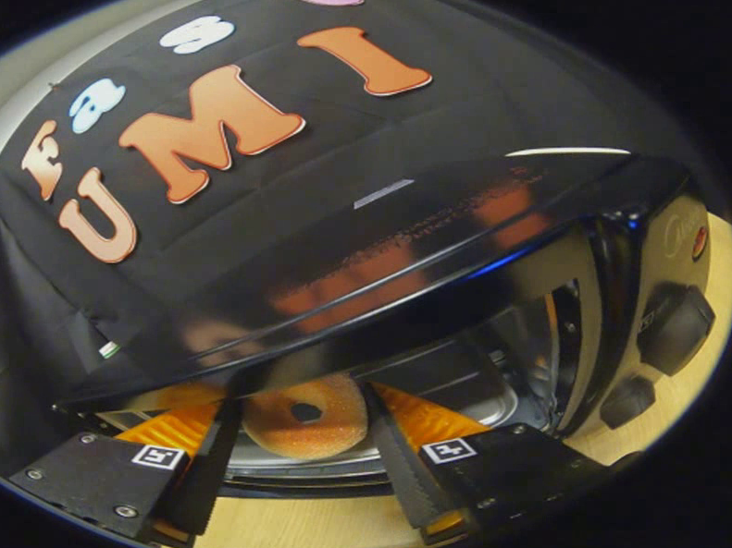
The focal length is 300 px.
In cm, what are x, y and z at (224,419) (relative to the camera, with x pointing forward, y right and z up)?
(10.4, -5.8, -7.4)

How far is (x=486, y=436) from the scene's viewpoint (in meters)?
0.079

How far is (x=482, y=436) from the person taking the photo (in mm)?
80

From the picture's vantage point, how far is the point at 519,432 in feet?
0.255

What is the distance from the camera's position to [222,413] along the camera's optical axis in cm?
10.7

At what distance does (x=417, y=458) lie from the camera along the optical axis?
3.01 inches

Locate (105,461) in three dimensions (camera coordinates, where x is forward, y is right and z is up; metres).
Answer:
(0.041, -0.069, -0.064)

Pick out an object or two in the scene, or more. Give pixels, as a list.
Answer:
- sugared ring donut (304, 418)
- large knob (677, 327)
- metal tray (291, 468)
- smaller knob (626, 401)
- light wooden table (300, 527)
- black toaster oven (402, 244)

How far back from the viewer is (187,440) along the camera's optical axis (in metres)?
0.077

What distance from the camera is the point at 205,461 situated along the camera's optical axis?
0.230ft

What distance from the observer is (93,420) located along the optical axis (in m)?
0.142
